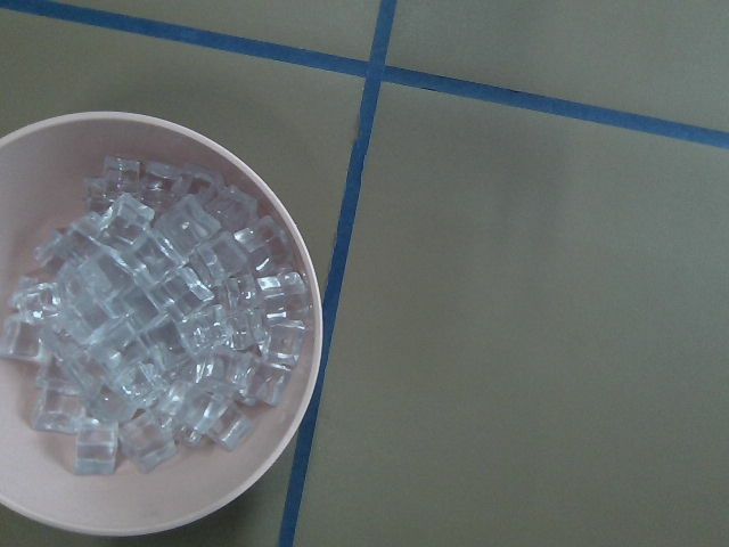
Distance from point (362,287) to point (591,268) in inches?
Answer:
About 5.9 inches.
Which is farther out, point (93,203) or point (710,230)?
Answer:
Point (710,230).
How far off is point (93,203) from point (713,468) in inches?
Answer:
About 16.7 inches.
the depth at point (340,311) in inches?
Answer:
About 13.5 inches.
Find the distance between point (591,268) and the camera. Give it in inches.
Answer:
About 13.5 inches.
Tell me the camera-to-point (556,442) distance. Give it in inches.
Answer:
About 13.7 inches.
